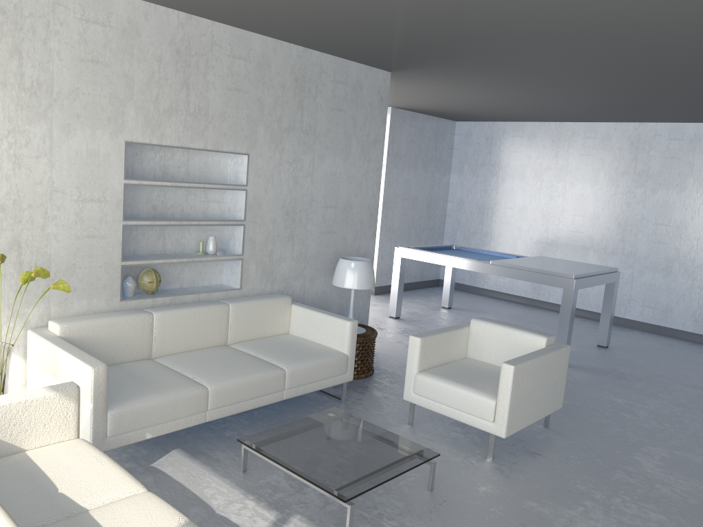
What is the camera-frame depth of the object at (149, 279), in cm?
404.0
